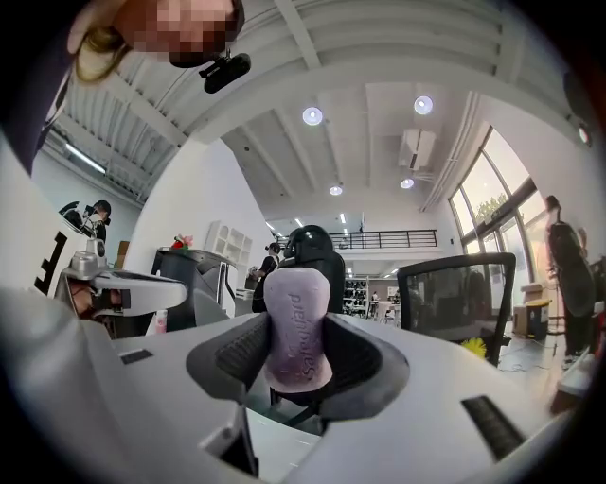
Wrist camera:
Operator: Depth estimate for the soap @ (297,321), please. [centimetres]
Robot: 8 centimetres or so.
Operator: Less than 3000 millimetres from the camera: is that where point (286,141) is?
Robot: No.
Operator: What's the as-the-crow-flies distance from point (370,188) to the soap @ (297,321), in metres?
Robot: I'd say 6.63 metres.
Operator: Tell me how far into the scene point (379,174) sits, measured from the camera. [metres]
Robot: Around 4.76 metres.
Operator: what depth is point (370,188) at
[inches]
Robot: I'd say 216 inches.
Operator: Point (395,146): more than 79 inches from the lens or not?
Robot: Yes.
